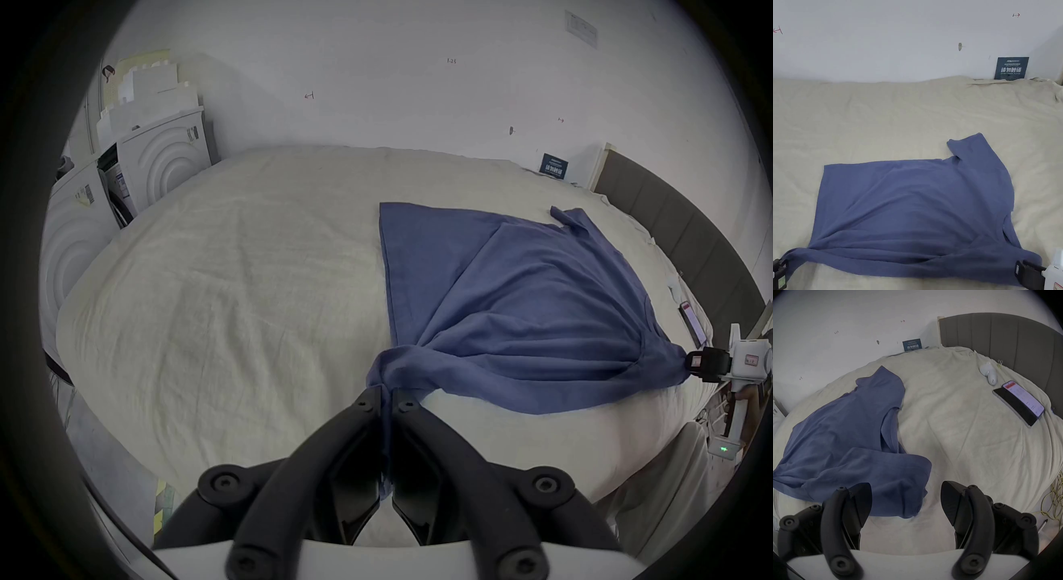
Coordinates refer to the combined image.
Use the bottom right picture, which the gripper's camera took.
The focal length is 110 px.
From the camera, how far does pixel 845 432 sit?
22.5 centimetres

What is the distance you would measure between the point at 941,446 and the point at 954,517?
117 millimetres

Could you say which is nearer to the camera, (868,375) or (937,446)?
(937,446)

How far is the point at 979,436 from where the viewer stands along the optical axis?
0.183 m

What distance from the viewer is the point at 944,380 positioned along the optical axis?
306 millimetres

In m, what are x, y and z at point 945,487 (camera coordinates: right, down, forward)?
(0.033, 0.061, 0.113)

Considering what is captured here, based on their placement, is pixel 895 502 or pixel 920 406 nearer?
pixel 895 502

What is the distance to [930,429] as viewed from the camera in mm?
208

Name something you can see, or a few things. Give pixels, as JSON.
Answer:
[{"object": "phone", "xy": [1018, 402]}]

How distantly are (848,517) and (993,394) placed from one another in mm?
386

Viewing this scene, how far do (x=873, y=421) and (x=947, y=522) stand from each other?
0.239 metres

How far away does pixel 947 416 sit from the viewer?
22.2 centimetres

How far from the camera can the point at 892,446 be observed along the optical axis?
0.189 meters

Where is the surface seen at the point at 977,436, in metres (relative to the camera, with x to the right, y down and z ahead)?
(0.112, 0.004, 0.183)

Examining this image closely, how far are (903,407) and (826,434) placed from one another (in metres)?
0.236

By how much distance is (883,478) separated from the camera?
0.562 ft

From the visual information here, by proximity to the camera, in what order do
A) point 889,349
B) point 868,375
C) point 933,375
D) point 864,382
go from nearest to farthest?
1. point 933,375
2. point 864,382
3. point 868,375
4. point 889,349

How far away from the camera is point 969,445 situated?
0.176m
